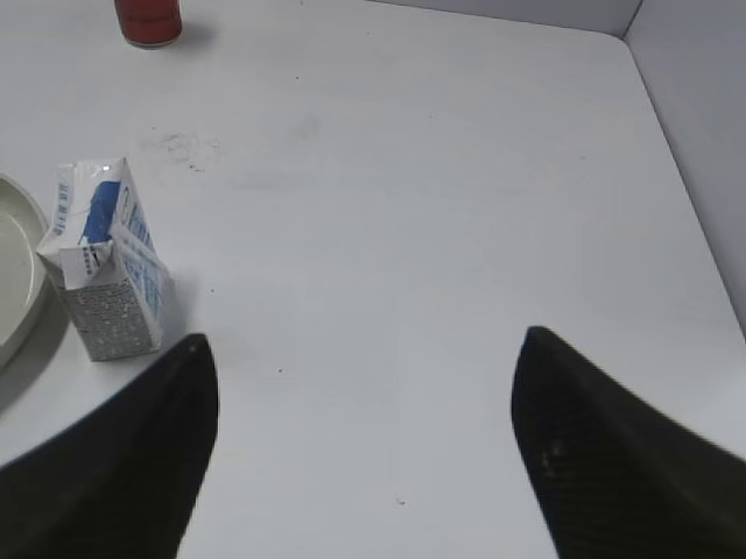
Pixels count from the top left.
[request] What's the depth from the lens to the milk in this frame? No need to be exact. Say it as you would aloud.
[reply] twenty-nine centimetres
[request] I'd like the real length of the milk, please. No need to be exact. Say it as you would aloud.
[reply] twelve centimetres
